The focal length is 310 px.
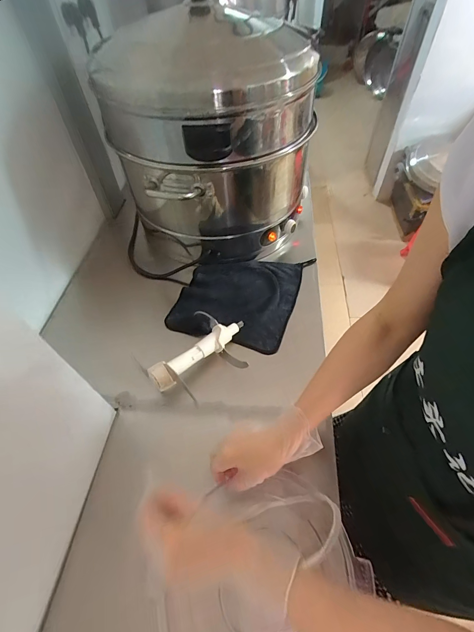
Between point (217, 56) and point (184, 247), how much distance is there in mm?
462

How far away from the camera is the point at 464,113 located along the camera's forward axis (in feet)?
6.296

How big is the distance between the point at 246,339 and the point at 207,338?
0.097 m

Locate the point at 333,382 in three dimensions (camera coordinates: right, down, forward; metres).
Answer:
(0.132, 0.091, 0.422)

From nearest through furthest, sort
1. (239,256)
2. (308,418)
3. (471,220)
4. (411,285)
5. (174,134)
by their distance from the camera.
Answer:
1. (471,220)
2. (411,285)
3. (308,418)
4. (174,134)
5. (239,256)

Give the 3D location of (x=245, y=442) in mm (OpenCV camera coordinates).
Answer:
(12, 179, 440)

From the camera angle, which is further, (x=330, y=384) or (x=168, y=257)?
(x=168, y=257)

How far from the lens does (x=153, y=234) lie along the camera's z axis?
0.950 metres

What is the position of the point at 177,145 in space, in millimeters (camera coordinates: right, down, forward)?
(-129, -371, 661)

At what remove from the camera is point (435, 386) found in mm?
297

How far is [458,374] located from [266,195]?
0.601 meters

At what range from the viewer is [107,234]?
0.975 meters

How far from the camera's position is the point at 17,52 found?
56.8cm

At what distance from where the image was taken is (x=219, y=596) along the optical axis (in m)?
0.326

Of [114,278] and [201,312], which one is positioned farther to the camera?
[114,278]

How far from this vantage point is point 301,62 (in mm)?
599

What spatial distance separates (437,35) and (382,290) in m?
1.367

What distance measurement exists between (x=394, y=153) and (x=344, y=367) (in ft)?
7.151

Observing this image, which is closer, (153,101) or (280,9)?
(153,101)

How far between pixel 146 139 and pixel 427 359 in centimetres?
64.5

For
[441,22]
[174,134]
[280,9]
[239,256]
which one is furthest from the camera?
[441,22]

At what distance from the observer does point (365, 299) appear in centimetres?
168.2

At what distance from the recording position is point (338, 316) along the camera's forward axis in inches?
64.04
